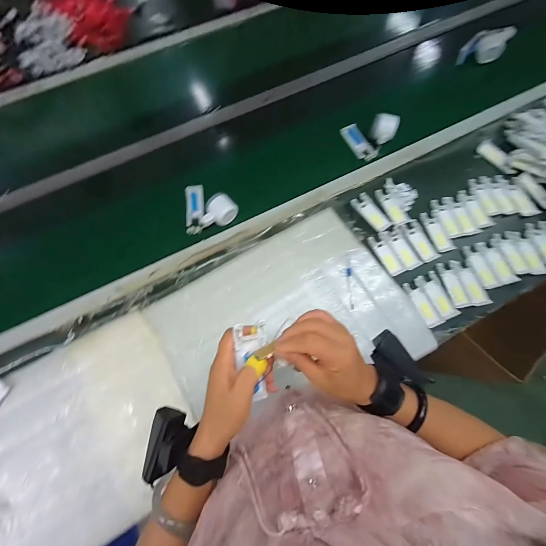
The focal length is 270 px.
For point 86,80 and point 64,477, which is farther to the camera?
point 86,80

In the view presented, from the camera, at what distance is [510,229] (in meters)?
0.649

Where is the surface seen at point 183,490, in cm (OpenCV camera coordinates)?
(-9.4, 23.0, 28.9)

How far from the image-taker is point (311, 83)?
771 mm

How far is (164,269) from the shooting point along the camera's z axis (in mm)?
620

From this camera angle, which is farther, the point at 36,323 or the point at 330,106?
the point at 330,106

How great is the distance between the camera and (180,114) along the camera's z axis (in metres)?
0.978

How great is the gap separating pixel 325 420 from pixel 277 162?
2.405 feet

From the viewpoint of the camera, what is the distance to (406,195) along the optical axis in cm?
67.5

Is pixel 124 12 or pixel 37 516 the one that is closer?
pixel 37 516

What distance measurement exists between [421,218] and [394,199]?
77 mm

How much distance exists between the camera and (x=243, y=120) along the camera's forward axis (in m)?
0.774

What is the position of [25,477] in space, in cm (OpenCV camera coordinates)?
(-44.3, 36.6, 48.9)

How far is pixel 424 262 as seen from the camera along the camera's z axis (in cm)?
62.2

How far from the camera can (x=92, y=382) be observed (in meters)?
0.534

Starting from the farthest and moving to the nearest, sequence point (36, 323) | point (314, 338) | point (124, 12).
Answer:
1. point (124, 12)
2. point (36, 323)
3. point (314, 338)

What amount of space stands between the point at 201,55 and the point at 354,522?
1.156m

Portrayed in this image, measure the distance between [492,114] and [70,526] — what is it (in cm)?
130.6

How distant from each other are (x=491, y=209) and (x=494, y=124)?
25.5 centimetres

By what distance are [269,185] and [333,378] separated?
68.3cm

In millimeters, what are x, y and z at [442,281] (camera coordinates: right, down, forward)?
(379, 18, 609)

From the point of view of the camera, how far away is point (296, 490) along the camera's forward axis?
0.242 metres

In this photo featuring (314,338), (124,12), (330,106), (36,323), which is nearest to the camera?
(314,338)
